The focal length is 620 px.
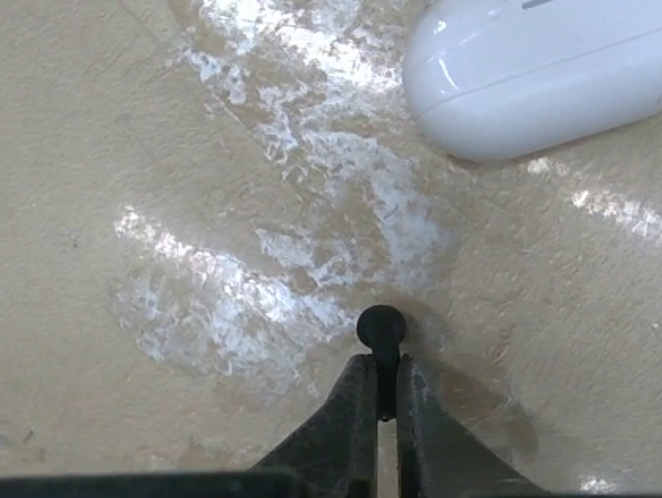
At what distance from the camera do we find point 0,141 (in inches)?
7.49

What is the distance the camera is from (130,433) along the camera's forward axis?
0.606 feet

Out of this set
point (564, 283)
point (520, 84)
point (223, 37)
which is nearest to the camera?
point (520, 84)

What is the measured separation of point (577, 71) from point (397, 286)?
0.067 metres

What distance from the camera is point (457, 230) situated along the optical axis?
157 millimetres

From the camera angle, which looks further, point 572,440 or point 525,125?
point 572,440

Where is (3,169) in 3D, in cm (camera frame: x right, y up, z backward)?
(-9.4, 2.2, -19.1)

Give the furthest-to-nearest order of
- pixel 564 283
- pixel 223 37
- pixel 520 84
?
pixel 223 37
pixel 564 283
pixel 520 84

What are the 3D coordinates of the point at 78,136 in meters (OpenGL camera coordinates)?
(-0.070, 0.031, -0.184)

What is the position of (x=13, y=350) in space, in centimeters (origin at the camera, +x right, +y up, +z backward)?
(-9.5, -3.1, -19.3)

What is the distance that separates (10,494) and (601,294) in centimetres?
14.1

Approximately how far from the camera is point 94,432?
18.8 cm

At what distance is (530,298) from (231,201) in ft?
0.272

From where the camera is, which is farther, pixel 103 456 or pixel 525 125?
pixel 103 456

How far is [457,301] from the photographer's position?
0.516 ft

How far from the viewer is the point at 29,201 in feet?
0.620

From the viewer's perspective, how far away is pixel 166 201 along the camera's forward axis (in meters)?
0.177

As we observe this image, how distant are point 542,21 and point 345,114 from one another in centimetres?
5.5

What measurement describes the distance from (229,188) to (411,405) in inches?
3.53

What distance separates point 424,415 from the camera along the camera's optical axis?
10.0 cm

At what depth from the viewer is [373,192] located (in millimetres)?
162

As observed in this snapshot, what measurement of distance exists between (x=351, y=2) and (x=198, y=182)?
62 millimetres

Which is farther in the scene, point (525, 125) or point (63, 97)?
point (63, 97)
